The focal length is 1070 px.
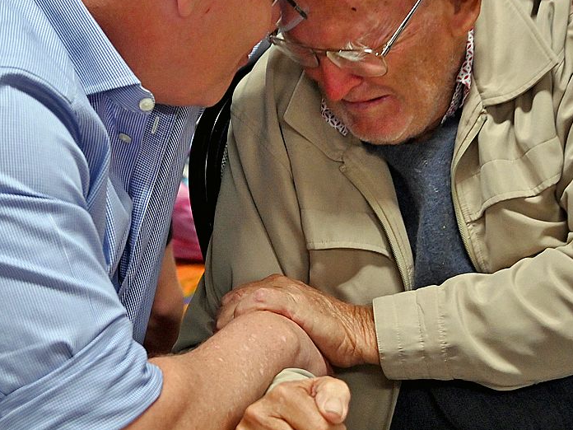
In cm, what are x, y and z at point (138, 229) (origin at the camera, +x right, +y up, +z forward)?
(-20, -2, 146)

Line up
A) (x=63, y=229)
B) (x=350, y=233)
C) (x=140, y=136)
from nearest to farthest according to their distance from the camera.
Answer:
(x=63, y=229)
(x=140, y=136)
(x=350, y=233)

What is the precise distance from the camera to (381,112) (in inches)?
64.4

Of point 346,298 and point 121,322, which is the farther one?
point 346,298

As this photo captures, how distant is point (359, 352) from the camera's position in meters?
1.59

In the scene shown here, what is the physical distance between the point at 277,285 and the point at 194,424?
45 cm

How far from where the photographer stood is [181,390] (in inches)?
47.6

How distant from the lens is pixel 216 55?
1.38 m

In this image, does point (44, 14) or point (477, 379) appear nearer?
point (44, 14)

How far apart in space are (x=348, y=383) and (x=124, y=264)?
1.37ft

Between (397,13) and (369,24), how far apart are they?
0.16 feet

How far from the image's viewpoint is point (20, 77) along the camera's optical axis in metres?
1.18

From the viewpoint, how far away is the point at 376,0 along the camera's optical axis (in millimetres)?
1550

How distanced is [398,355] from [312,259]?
247 mm

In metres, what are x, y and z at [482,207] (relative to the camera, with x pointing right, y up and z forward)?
(0.30, 0.01, 1.62)

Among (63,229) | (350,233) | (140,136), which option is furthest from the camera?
(350,233)

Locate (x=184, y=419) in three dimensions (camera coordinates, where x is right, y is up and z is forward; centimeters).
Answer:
(-11, -23, 120)

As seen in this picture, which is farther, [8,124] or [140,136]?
[140,136]

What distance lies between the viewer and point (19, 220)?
3.63 ft

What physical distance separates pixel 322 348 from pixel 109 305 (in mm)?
498

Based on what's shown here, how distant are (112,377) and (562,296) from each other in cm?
71

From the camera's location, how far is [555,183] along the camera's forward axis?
1599 mm

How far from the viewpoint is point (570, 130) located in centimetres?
159
